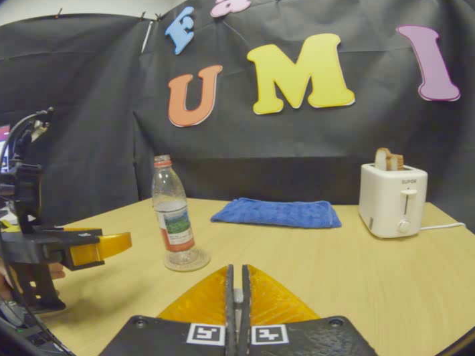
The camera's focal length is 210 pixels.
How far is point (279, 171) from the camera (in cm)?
72.6
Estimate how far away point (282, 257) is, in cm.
37.8
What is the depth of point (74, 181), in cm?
89.5
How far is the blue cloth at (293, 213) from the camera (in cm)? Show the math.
True size ≈ 34.5 cm
Opposite edges: (220, 211), (337, 215)
Size in pixels = sqrt((337 - 220)^2 + (215 - 211)^2) = 117 px
Distance from the camera = focal length * true size / size in pixels = 210 * 34.5 / 117 = 61.9 cm
